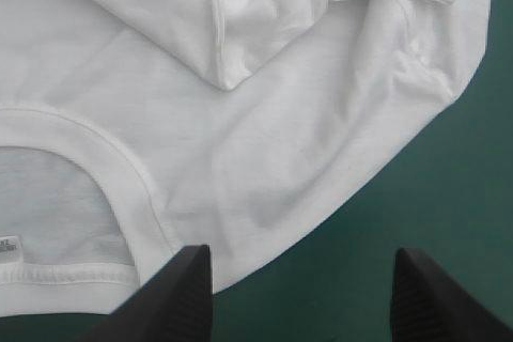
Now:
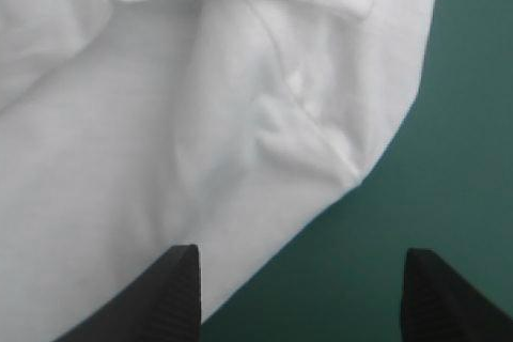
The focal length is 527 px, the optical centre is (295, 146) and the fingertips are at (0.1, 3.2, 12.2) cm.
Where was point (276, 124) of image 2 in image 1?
[404, 68]
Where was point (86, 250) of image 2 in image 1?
[303, 135]
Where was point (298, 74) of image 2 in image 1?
[416, 41]
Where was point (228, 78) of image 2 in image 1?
[382, 38]
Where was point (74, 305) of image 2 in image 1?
[299, 160]
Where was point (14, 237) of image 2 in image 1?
[267, 129]
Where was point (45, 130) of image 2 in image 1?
[283, 75]
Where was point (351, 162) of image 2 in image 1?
[448, 88]
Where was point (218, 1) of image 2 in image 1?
out of view
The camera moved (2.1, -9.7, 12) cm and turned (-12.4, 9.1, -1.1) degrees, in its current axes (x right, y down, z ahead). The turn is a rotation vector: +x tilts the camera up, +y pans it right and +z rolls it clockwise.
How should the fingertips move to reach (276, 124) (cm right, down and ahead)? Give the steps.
In image 1: (404, 68)
Lens distortion: small
Without the rotation = (404, 68) rotated by (12.4, -9.1, 1.1) degrees = (325, -50)
Shift in y = -50 - 124 = -174 px
Pixels from centre = -50 - 146 = -196 px
Depth = (focal length * move down - pixels from centre * move ahead) / shift = (527 * (-9.7) - (-196) * 12) / (-174) = (-5111.9 - (-2352)) / (-174) = -2759.9 / (-174) = 15.9 cm
Right of the camera = (x - centre x) * depth / focal length = (276 - 295) * 15.9 / 527 = -0.6 cm
Down from the camera = (y - centre y) * depth / focal length = (124 - 146) * 15.9 / 527 = -0.7 cm
Offset = (right, down, depth) - fingertips = (-0.6, -0.7, 15.9) - (0.1, 3.2, 12.2) = (-0.7, -3.9, 3.7) cm
Would closing now pinch that exact spot? no
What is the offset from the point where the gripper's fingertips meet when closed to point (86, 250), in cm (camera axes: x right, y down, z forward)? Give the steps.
In image 1: (303, 135)
Lens distortion: small
Without the rotation = (303, 135) rotated by (12.4, -9.1, 1.1) degrees = (219, 17)
Shift in y = 17 - 250 = -233 px
Pixels from centre = 17 - 146 = -129 px
Depth = (focal length * move down - pixels from centre * move ahead) / shift = (527 * (-9.7) - (-129) * 12) / (-233) = (-5111.9 - (-1548)) / (-233) = -3563.9 / (-233) = 15.3 cm
Right of the camera = (x - centre x) * depth / focal length = (86 - 295) * 15.3 / 527 = -6.1 cm
Down from the camera = (y - centre y) * depth / focal length = (250 - 146) * 15.3 / 527 = 3.0 cm
Offset = (right, down, depth) - fingertips = (-6.1, 3.0, 15.3) - (0.1, 3.2, 12.2) = (-6.2, -0.2, 3.1) cm
Would closing now pinch that exact spot? no
